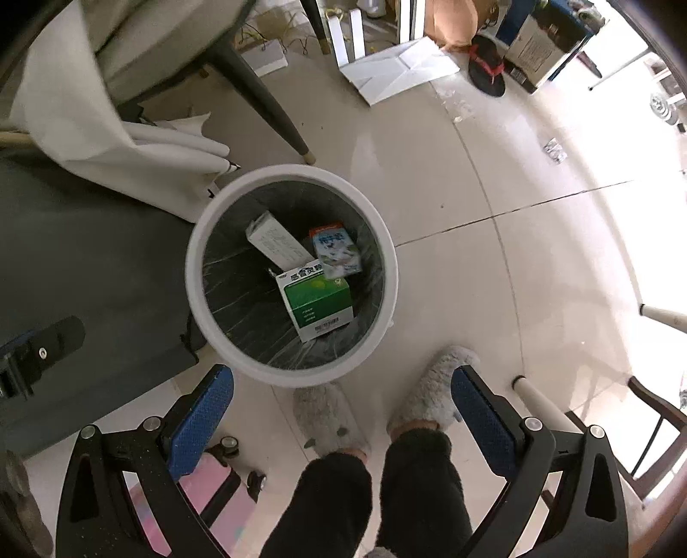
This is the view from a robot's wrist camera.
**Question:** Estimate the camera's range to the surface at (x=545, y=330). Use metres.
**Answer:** 0.471m

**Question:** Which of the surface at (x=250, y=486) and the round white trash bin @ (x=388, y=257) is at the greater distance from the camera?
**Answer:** The surface at (x=250, y=486)

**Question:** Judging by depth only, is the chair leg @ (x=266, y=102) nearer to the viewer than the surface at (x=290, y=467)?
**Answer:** Yes

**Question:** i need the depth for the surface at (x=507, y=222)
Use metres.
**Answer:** 0.459m

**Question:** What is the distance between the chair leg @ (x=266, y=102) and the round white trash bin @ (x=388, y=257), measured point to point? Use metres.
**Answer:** 0.239m

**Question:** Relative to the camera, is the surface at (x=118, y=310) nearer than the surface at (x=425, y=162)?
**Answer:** Yes

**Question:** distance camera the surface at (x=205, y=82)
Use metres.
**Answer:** 0.498m

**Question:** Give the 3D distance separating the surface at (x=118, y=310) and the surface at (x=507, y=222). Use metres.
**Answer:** 0.734m

